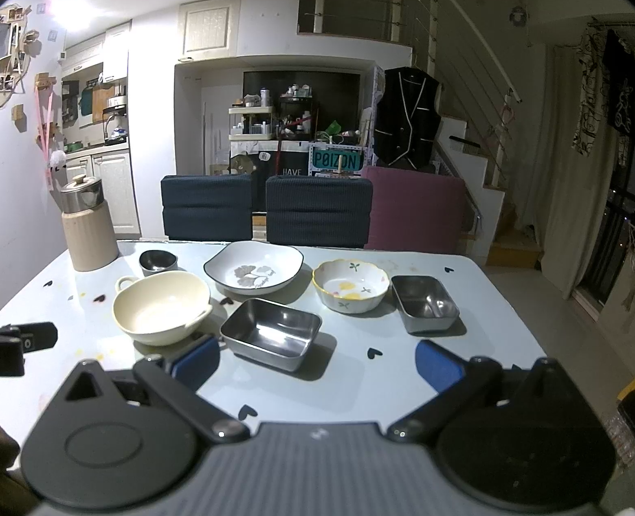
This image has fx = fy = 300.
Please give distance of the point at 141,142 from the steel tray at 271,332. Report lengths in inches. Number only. 88.5
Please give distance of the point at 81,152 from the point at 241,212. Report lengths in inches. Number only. 86.7
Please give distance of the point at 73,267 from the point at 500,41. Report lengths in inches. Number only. 114.5
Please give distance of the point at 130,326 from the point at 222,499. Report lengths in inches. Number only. 20.8
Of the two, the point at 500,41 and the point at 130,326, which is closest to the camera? point at 130,326
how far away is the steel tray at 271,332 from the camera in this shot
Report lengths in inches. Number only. 19.4
